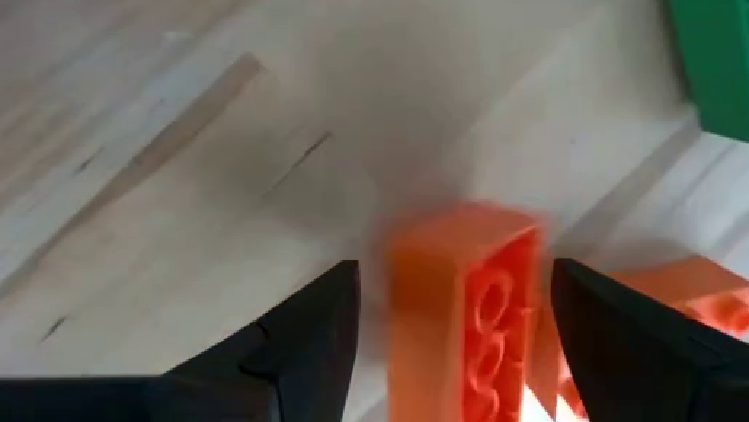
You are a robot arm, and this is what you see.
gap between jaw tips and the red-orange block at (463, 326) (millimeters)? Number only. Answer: 13
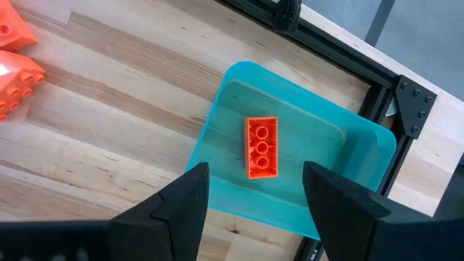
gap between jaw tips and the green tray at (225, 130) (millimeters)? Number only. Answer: 157
